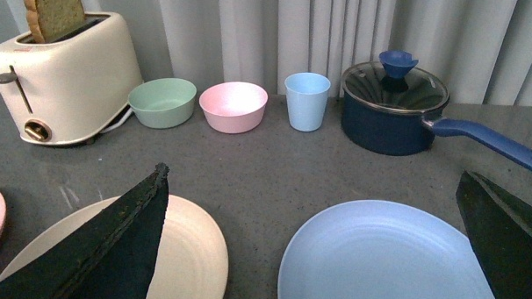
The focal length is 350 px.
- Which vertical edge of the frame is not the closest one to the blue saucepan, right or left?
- left
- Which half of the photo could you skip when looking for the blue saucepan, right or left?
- left
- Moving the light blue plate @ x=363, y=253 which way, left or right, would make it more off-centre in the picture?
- right
